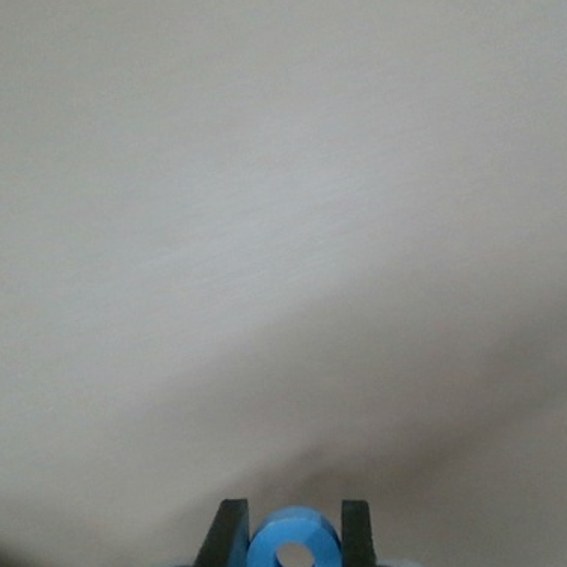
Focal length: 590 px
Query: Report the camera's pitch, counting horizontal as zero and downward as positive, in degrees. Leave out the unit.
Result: 86
